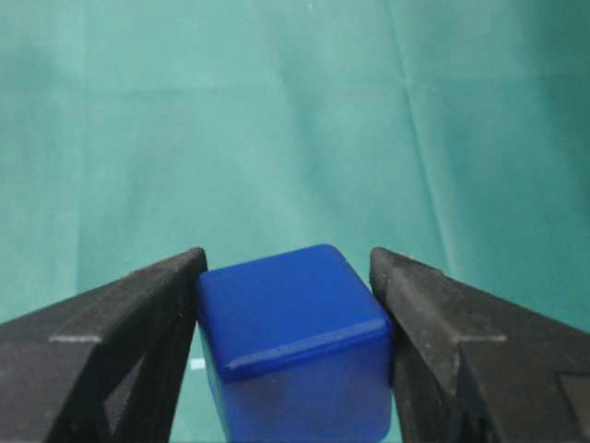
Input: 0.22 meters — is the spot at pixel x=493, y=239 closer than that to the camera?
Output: No.
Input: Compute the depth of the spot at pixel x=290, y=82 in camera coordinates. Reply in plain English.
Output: Roughly 0.405 meters from the viewpoint.
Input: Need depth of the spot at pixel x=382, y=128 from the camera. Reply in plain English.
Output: The depth is 0.405 meters.
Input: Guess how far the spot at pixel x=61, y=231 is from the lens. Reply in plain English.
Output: Estimated at 0.356 meters.
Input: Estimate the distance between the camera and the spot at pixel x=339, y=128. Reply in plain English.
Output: Close to 0.400 meters.
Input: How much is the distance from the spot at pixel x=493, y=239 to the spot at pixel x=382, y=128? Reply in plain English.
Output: Around 0.104 meters.
